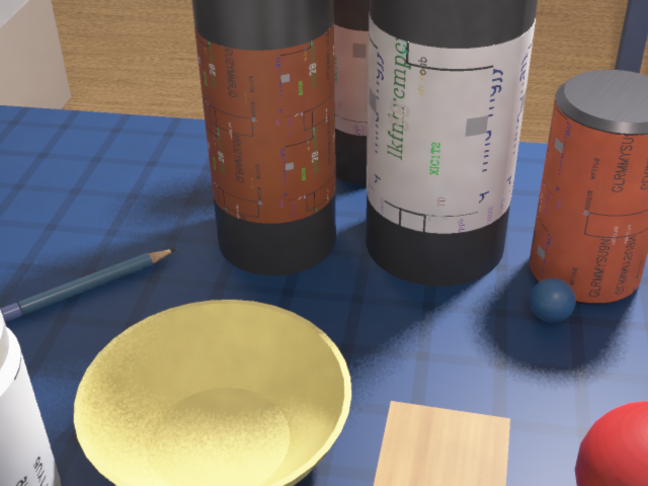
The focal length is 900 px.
So how far away from us is the bowl located at (214, 398) in this picture? Report lengths in m. Leave out the unit.
0.470
Please estimate how far the can located at (603, 181) lies from the bowl located at (214, 398). Report lengths in m. Leave out the unit.
0.233
From the camera, how far is the can located at (603, 181)? Report lengths in m. Leave out the unit.
0.473
How far back from the lens is pixel (578, 246)? Report lengths in m. Leave out the unit.
0.503
Say which is nearer to the lens: pixel (582, 359) or pixel (589, 434).
pixel (589, 434)
Less than 1 m between the lens and pixel (530, 101)? True or false?
false
